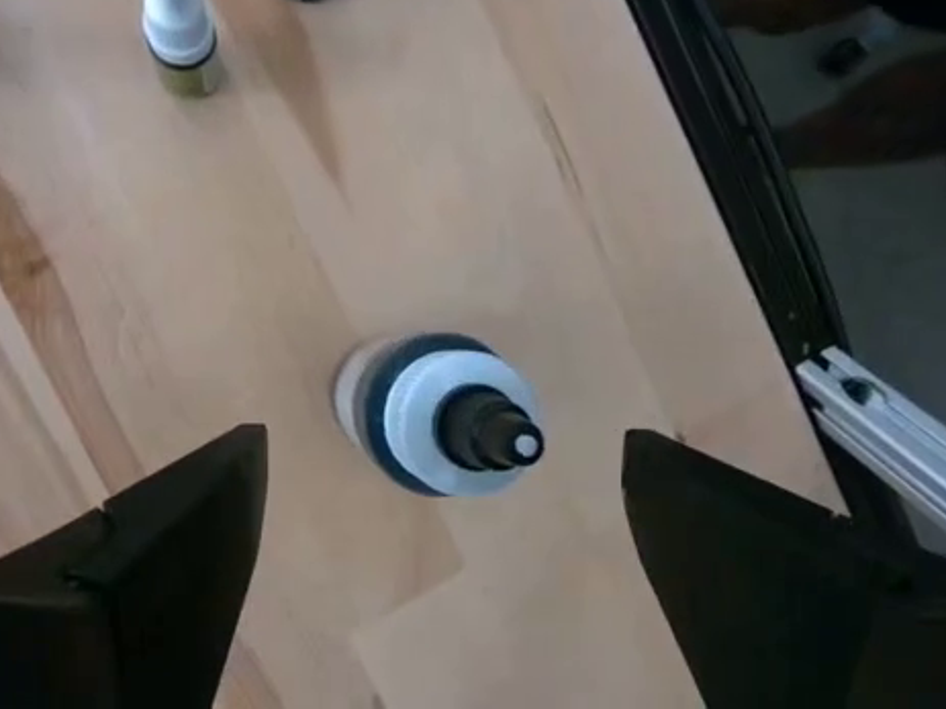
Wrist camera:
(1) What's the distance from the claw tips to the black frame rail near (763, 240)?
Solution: Around 0.178 meters to the black frame rail near (763, 240).
